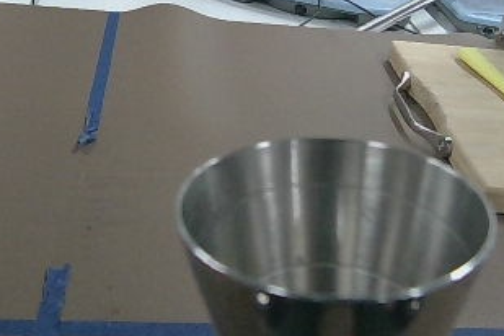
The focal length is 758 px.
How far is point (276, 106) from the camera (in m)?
0.543
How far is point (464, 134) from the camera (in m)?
0.493
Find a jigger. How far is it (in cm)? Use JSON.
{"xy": [337, 268], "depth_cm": 17.8}
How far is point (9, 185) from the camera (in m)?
0.411
